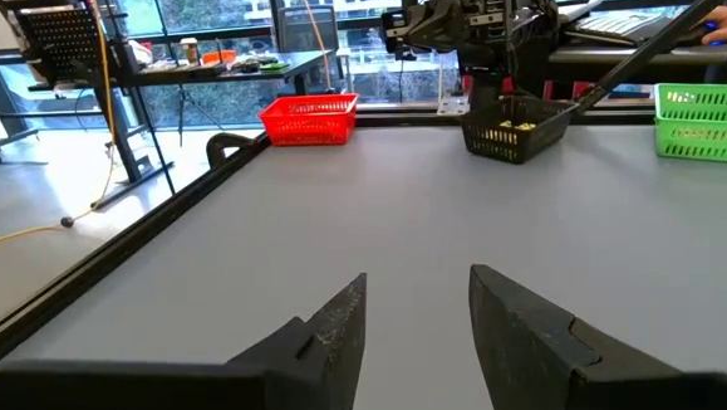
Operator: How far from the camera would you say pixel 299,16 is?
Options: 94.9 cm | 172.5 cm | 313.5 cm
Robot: 313.5 cm
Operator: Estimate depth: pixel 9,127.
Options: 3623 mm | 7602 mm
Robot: 3623 mm
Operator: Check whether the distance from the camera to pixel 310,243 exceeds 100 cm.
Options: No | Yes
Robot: No
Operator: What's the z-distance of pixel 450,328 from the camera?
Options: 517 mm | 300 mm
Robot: 300 mm
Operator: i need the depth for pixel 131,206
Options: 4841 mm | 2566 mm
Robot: 2566 mm
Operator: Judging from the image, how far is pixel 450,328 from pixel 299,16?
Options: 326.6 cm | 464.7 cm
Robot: 326.6 cm
